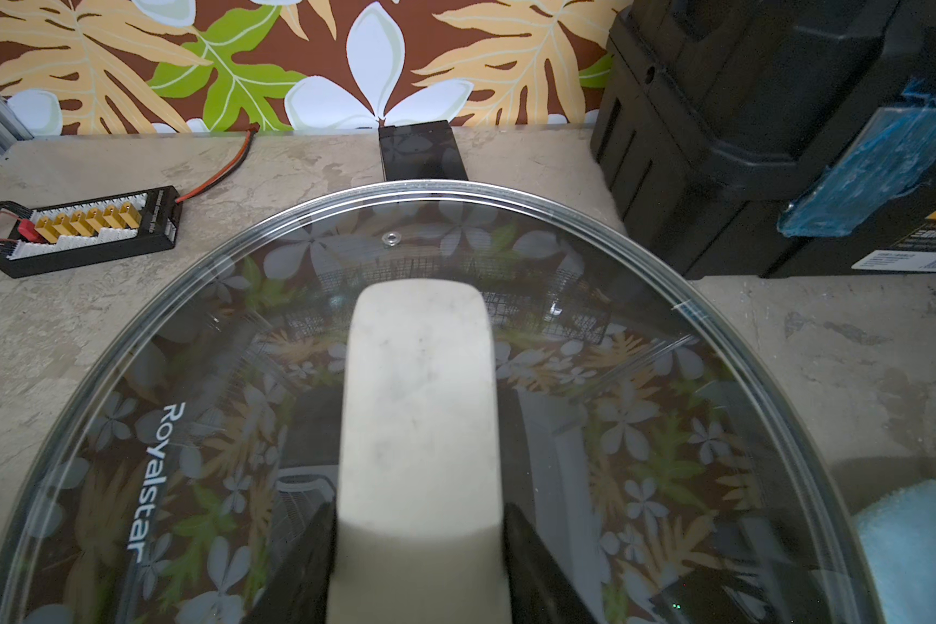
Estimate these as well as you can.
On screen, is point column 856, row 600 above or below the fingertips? below
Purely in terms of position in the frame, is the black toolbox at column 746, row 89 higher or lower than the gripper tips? higher
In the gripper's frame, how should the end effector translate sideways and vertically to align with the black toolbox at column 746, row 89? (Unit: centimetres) right 17.4 and up 10.4
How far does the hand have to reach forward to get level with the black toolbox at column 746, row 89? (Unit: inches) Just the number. 6.5
